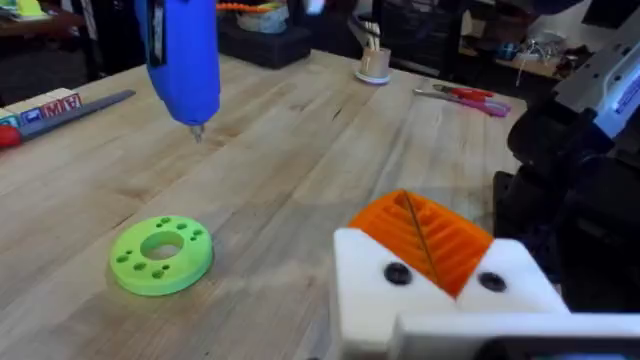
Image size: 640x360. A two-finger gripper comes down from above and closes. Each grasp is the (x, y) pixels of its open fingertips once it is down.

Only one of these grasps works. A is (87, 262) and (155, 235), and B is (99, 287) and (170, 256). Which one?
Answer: B

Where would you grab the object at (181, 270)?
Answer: [[169, 255], [210, 280]]

